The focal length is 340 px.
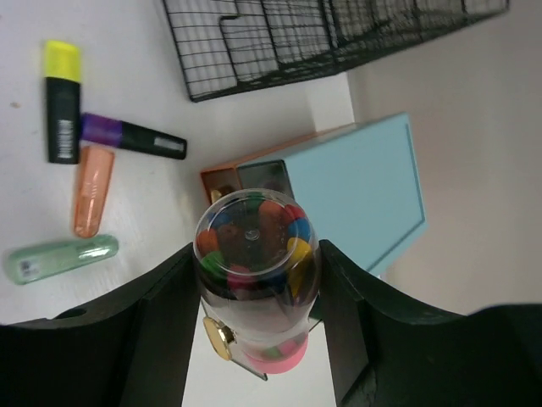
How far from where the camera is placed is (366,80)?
0.578m

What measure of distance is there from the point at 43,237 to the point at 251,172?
0.625ft

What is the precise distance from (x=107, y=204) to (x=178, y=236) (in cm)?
8.2

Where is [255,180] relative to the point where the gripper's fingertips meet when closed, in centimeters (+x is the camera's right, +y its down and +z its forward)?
(-1.1, -4.3, 16.5)

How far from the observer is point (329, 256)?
0.398 ft

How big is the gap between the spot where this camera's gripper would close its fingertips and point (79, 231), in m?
0.225

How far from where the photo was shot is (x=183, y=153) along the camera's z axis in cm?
36.5

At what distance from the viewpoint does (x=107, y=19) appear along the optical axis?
32.4cm

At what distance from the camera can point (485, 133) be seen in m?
0.471

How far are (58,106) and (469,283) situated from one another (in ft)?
2.005

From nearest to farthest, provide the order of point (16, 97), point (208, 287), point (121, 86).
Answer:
point (208, 287) → point (16, 97) → point (121, 86)

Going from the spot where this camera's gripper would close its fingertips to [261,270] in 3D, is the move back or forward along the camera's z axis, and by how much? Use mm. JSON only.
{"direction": "back", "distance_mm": 42}

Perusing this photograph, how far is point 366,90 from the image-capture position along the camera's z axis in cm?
58.4

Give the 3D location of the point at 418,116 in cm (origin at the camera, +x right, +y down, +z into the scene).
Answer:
(23.3, -14.3, 53.1)

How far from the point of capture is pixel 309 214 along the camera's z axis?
299 millimetres

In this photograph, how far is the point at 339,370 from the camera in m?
0.103

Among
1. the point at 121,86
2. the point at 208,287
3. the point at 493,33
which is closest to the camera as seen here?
the point at 208,287

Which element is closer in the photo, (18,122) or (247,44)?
(18,122)

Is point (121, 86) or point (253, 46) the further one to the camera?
point (253, 46)

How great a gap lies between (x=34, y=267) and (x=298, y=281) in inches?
10.14

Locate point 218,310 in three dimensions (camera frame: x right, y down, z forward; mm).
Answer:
(-20, 37, 120)

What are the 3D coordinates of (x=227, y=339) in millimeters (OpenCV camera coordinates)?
(-36, 105, 262)

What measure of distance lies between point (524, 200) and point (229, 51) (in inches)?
17.59

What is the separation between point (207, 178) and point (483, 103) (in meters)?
0.393

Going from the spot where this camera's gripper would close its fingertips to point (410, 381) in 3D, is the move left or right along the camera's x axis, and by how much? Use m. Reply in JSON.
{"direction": "right", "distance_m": 0.029}

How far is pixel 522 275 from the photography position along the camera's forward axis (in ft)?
1.599
